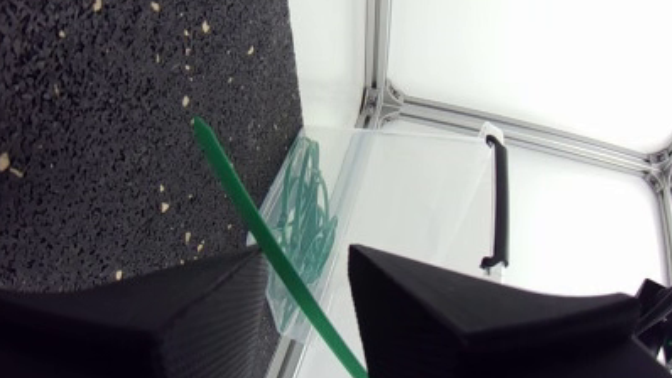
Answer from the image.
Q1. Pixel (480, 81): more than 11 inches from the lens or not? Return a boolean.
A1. True

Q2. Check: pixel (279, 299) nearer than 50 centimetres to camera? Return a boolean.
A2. True

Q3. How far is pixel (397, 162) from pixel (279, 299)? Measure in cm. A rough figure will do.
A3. 17 centimetres

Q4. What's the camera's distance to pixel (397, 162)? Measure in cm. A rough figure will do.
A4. 31 centimetres

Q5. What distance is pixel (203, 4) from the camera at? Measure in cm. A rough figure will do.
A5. 15 centimetres

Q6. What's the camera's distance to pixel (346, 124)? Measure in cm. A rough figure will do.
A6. 68 centimetres

